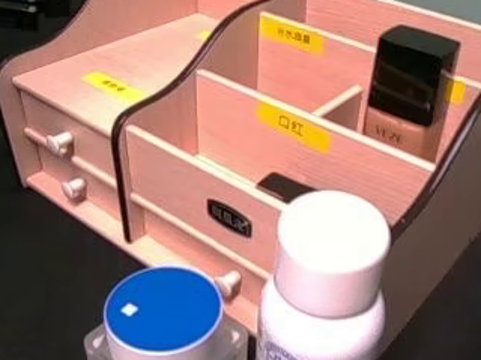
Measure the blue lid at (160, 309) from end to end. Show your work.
True size: about 5.3 cm
Endpoints: (104, 309), (221, 309)
Size in pixels = 221 - 104 = 117 px
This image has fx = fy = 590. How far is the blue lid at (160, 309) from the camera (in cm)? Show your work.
Depth = focal length * true size / size in pixels = 590 * 5.3 / 117 = 26.7 cm
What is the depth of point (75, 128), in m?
0.36
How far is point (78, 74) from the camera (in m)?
0.39
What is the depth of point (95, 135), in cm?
35.2
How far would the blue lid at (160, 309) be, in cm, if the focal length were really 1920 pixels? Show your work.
Depth = focal length * true size / size in pixels = 1920 * 5.3 / 117 = 87.0 cm
